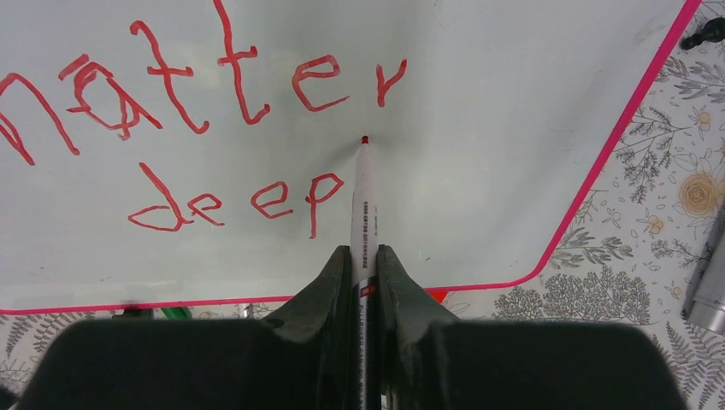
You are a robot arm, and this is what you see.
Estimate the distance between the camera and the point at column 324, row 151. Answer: 185 mm
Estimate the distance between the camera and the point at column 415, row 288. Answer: 99 mm
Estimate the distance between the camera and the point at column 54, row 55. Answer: 140 mm
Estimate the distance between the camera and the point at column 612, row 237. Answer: 338 mm
